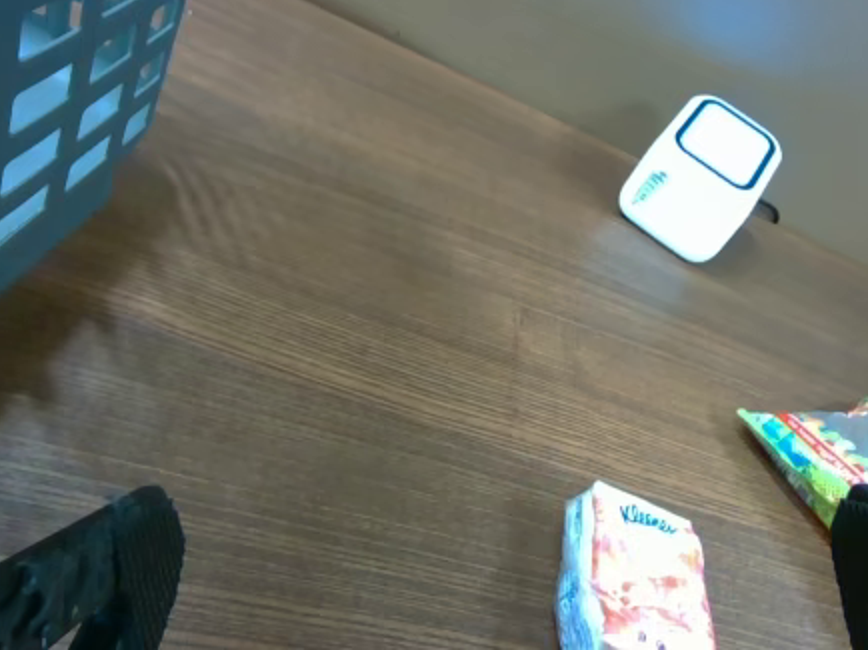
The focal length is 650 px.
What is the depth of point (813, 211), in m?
0.657
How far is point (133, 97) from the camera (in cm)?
23.9
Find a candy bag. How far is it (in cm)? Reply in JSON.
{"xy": [629, 587], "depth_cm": 23.7}
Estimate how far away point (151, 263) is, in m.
0.277
